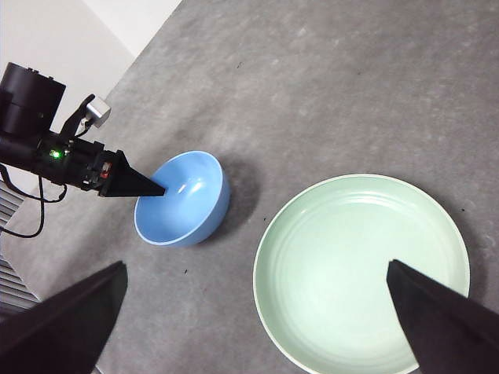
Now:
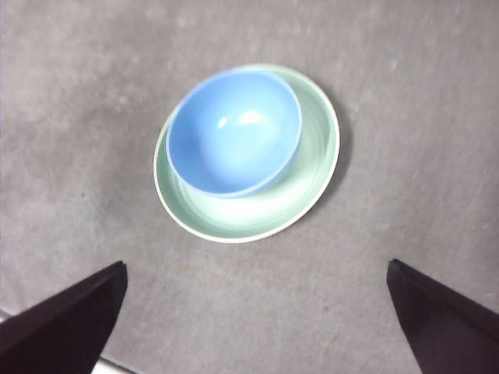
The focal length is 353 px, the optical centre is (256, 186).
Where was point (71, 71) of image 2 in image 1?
[196, 147]
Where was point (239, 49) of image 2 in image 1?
[358, 149]
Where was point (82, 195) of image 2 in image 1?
[185, 271]
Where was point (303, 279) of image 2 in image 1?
out of view
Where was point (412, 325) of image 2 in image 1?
on the gripper
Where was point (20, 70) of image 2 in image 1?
[156, 138]
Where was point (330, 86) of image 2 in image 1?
[461, 210]
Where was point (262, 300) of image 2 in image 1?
out of view
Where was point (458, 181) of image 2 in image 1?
out of view
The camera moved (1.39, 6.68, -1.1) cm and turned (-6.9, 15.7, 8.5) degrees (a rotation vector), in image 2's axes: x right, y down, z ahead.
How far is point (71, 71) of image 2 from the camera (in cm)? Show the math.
Match in image 1: (196, 147)
Lens distortion: small
Without the rotation = (196, 147) rotated by (6.9, -15.7, -8.5) degrees = (77, 115)
Parallax in y = 115 - 71 = 44 px
Pixels from centre = 115 - 186 = -71 px
Depth = (focal length · move down - pixels from centre · move ahead) / parallax = (353 · 6.68 - (-71) · (-1.1)) / 44 = (2358.04 - 78.1) / 44 = 2279.94 / 44 = 51.8 cm
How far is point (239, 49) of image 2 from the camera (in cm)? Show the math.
Match in image 1: (358, 149)
Lens distortion: small
Without the rotation = (358, 149) rotated by (6.9, -15.7, -8.5) degrees = (250, 100)
Parallax in y = 100 - 49 = 51 px
Pixels from centre = 100 - 186 = -86 px
Depth = (focal length · move down - pixels from centre · move ahead) / parallax = (353 · 6.68 - (-86) · (-1.1)) / 51 = (2358.04 - 94.6) / 51 = 2263.44 / 51 = 44.4 cm
